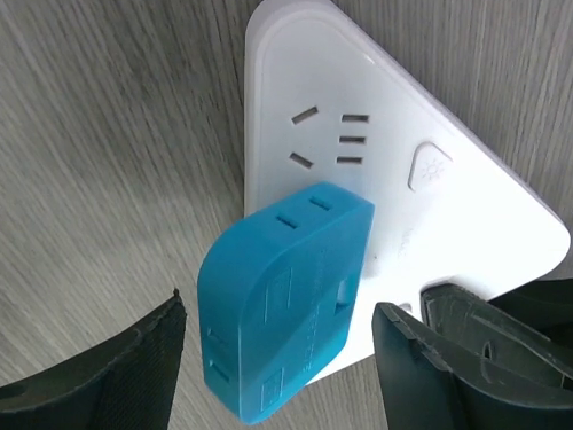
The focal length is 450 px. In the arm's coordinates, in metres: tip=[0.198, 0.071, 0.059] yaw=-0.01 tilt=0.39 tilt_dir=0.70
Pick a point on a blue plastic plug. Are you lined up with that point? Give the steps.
Blue plastic plug: at (285, 296)
Where the gripper would land: (282, 306)
Offset right in the picture ~ -0.006 m
Offset up in the picture ~ 0.026 m
Picture right, in the arm's axes = (cos(yaw), sin(yaw)) = (cos(-0.01), sin(-0.01)) = (1.000, -0.010)
Picture up, in the arm's axes = (-sin(yaw), cos(yaw)) = (0.010, 1.000)
Move = offset right * picture right + offset up * picture up = -0.006 * (1.000, -0.010) + 0.026 * (0.010, 1.000) = (-0.006, 0.026) m
Goal = tip + move = (0.198, 0.071) + (-0.006, 0.026) = (0.192, 0.097) m
Distance to move = sqrt((-0.006)**2 + 0.026**2) = 0.027 m
Lined up (within 0.02 m)? 0.027 >= 0.02, so no
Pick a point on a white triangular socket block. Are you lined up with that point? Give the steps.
White triangular socket block: at (452, 193)
Where the gripper would land: (282, 306)
Offset right in the picture ~ 0.054 m
Offset up in the picture ~ 0.036 m
Picture right, in the arm's axes = (cos(yaw), sin(yaw)) = (cos(-0.01), sin(-0.01)) = (1.000, -0.010)
Picture up, in the arm's axes = (-sin(yaw), cos(yaw)) = (0.010, 1.000)
Move = offset right * picture right + offset up * picture up = 0.054 * (1.000, -0.010) + 0.036 * (0.010, 1.000) = (0.054, 0.035) m
Goal = tip + move = (0.198, 0.071) + (0.054, 0.035) = (0.252, 0.106) m
Distance to move = sqrt(0.054**2 + 0.035**2) = 0.064 m
Lined up (within 0.02 m)? 0.064 >= 0.02, so no
